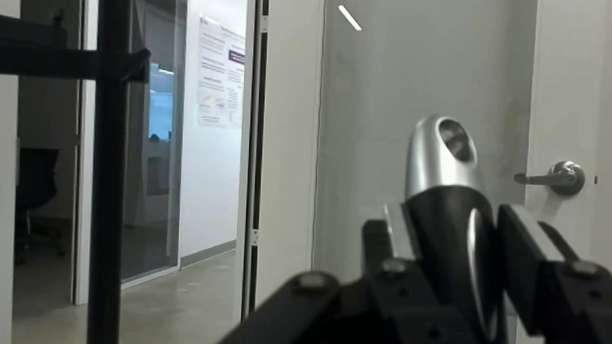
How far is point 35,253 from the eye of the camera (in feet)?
14.627

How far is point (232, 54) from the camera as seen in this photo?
4.470 metres

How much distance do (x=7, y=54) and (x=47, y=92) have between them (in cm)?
363.4

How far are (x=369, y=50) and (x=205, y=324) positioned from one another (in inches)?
84.20

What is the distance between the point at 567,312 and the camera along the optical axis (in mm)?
115

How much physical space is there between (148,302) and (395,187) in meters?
2.560

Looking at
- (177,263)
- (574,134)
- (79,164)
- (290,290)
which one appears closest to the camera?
(290,290)

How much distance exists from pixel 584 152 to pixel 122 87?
1.322m

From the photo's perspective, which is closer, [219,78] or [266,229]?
[266,229]

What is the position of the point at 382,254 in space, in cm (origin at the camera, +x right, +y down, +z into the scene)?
(2.0, 2.1, 14.1)

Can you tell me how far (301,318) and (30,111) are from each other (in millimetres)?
4216

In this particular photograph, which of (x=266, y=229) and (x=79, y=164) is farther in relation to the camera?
(x=79, y=164)

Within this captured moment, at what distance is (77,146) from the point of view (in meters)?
3.626

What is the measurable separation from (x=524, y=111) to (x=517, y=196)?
25.6cm

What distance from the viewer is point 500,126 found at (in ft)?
5.238

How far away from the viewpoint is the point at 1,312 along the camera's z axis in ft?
2.739

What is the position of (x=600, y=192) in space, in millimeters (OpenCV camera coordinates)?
(855, 59, 1542)

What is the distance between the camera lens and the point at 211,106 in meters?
4.290

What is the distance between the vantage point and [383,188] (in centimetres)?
166.3

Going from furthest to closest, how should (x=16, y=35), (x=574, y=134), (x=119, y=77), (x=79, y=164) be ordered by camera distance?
(x=79, y=164) → (x=574, y=134) → (x=16, y=35) → (x=119, y=77)

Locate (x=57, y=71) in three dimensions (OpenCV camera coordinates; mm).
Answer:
(-222, -90, 519)

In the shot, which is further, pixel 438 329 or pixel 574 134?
pixel 574 134

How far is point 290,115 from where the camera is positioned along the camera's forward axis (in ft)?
5.131
